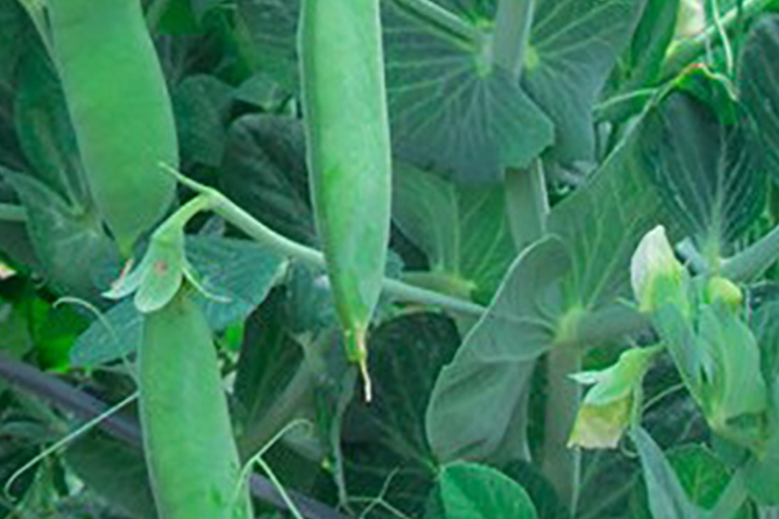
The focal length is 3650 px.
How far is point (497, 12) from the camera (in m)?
0.66
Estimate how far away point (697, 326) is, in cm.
59.1
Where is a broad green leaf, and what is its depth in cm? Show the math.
Location: (498, 360)
Endpoints: (452, 459), (557, 238)
Span in pixels = sqrt((557 - 452)**2 + (459 - 238)**2) = 245 px
Physical span ~ 4.4 cm
Distance from the camera = focal length * physical span / span in pixels = 3650 * 4.4 / 245 = 65.6 cm
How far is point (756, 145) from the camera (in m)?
0.64
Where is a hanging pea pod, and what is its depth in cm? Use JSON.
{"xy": [347, 74], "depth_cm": 57.4}
